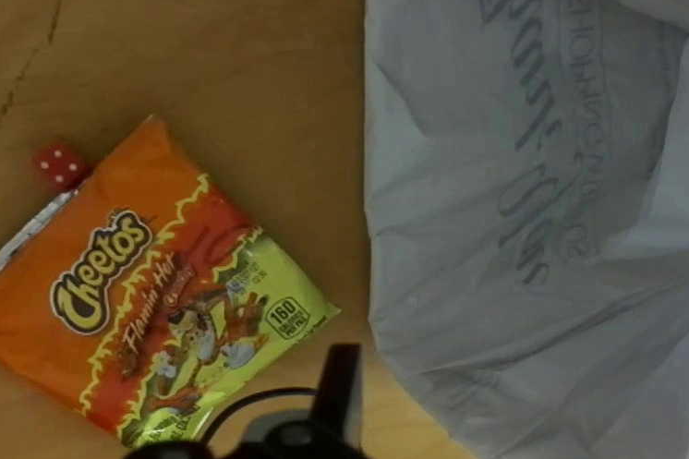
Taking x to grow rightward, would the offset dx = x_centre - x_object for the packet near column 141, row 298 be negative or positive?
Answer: Positive
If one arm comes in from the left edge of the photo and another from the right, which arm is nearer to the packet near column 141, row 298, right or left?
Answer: Left
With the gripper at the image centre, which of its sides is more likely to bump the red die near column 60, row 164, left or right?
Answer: Left
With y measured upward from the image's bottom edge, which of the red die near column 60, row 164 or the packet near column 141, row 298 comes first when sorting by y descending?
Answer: The red die
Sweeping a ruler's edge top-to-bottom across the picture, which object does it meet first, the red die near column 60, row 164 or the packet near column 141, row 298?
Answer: The red die
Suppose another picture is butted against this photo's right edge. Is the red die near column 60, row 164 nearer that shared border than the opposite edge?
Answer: No
